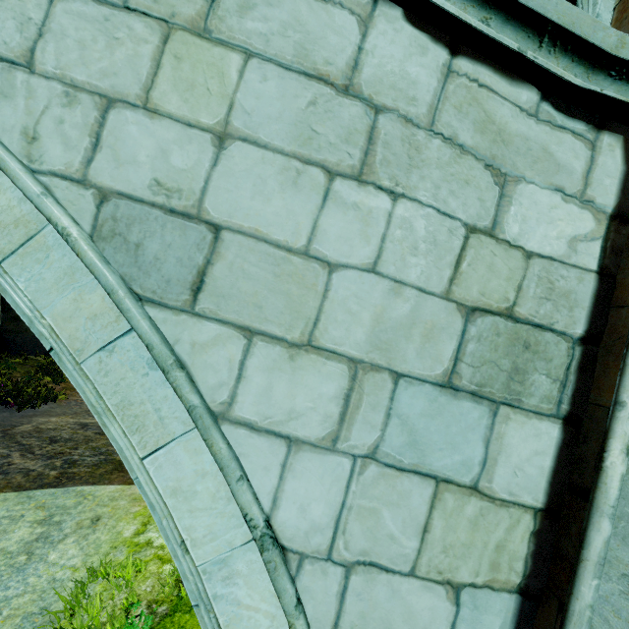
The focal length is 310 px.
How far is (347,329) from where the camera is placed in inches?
58.8

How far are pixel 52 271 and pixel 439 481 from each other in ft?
6.63

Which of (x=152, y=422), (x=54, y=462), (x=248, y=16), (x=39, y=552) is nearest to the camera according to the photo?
(x=152, y=422)

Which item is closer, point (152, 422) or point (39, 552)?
point (152, 422)

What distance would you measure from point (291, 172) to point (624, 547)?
1991 mm

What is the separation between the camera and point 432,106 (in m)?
1.58

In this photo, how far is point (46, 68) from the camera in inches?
56.2

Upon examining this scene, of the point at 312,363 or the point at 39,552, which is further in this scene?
the point at 39,552

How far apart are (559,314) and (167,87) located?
7.18ft

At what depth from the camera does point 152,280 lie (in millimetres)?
1430

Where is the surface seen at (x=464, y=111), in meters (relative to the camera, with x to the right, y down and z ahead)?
(0.75, -1.02, 1.58)

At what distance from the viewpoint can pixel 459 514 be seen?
1497 mm

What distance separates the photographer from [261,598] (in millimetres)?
1397

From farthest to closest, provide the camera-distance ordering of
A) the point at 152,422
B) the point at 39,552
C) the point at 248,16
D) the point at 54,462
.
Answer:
the point at 54,462
the point at 39,552
the point at 248,16
the point at 152,422

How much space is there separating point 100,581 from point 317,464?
5421 mm

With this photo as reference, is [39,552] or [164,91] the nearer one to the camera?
[164,91]

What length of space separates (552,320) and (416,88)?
134cm

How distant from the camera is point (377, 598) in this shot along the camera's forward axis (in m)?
1.45

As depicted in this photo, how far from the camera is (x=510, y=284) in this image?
156 cm

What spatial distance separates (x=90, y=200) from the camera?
4.67ft

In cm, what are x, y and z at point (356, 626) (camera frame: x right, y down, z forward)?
(19, 143, 144)

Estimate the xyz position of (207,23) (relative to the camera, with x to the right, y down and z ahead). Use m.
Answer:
(-0.51, -1.40, 1.51)

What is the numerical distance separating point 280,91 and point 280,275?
89cm
